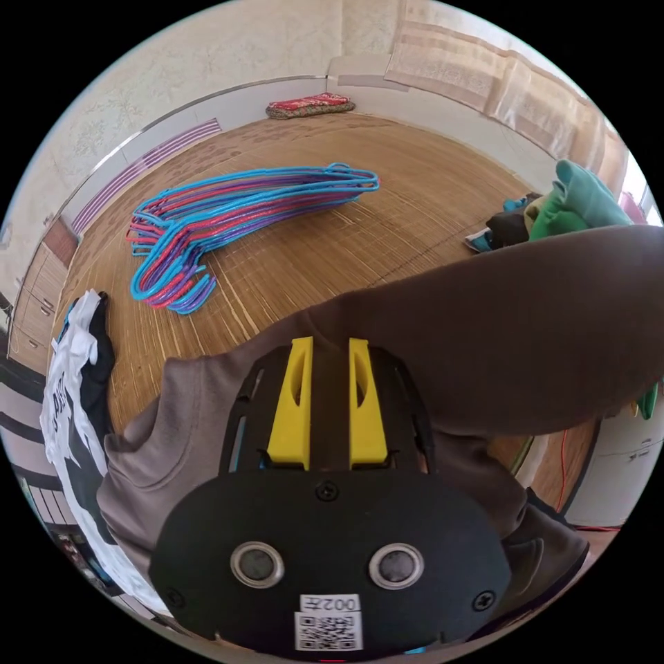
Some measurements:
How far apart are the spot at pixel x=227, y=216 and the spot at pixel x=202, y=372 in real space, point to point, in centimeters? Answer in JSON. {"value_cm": 19.3}
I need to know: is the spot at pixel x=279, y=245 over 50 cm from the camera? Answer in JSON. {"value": false}
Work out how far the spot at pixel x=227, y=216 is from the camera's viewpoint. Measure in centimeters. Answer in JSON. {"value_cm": 20.0}
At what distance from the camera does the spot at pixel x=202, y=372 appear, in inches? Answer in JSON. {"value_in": 6.4}
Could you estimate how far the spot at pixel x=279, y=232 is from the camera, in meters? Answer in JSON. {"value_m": 0.276}
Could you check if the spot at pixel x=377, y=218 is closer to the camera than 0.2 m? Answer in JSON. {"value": false}
